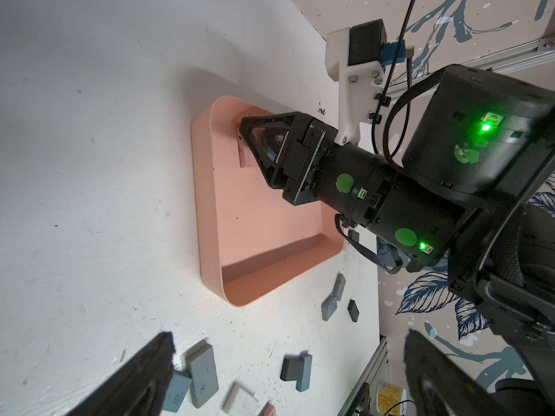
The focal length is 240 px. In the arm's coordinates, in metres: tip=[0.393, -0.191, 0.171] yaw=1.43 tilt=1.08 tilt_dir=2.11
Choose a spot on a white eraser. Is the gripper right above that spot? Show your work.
White eraser: at (240, 406)
Spot straight below the gripper: (123, 292)
Offset right in the image ≈ 0.121 m
Offset up in the image ≈ -0.133 m
Image right, in the arm's axes = (cos(yaw), sin(yaw)) = (cos(1.43), sin(1.43)) = (0.140, 0.990)
Image up, in the arm's axes = (-sin(yaw), cos(yaw)) = (-0.990, 0.140)
Move = offset right × image right + offset up × image up = 0.121 × (0.140, 0.990) + (-0.133) × (-0.990, 0.140) = (0.149, 0.101) m
Target = tip + move = (0.393, -0.191) + (0.149, 0.101) = (0.542, -0.090) m
Distance to move = √(0.149² + 0.101²) = 0.180 m
Lined up (within 0.02 m)? 0.180 ≥ 0.02, so no
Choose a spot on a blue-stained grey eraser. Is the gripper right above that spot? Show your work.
Blue-stained grey eraser: at (200, 363)
Spot straight below the gripper: (123, 292)
Offset right in the image ≈ 0.067 m
Offset up in the image ≈ -0.071 m
Image right, in the arm's axes = (cos(yaw), sin(yaw)) = (cos(1.43), sin(1.43)) = (0.140, 0.990)
Image up, in the arm's axes = (-sin(yaw), cos(yaw)) = (-0.990, 0.140)
Move = offset right × image right + offset up × image up = 0.067 × (0.140, 0.990) + (-0.071) × (-0.990, 0.140) = (0.080, 0.056) m
Target = tip + move = (0.393, -0.191) + (0.080, 0.056) = (0.473, -0.135) m
Distance to move = √(0.080² + 0.056²) = 0.098 m
Lined up (within 0.02 m)? 0.098 ≥ 0.02, so no
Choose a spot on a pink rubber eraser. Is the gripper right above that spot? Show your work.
Pink rubber eraser: at (268, 409)
Spot straight below the gripper: (123, 292)
Offset right in the image ≈ 0.175 m
Offset up in the image ≈ -0.165 m
Image right, in the arm's axes = (cos(yaw), sin(yaw)) = (cos(1.43), sin(1.43)) = (0.140, 0.990)
Image up, in the arm's axes = (-sin(yaw), cos(yaw)) = (-0.990, 0.140)
Move = offset right × image right + offset up × image up = 0.175 × (0.140, 0.990) + (-0.165) × (-0.990, 0.140) = (0.188, 0.150) m
Target = tip + move = (0.393, -0.191) + (0.188, 0.150) = (0.581, -0.041) m
Distance to move = √(0.188² + 0.150²) = 0.241 m
Lined up (within 0.02 m)? 0.241 ≥ 0.02, so no
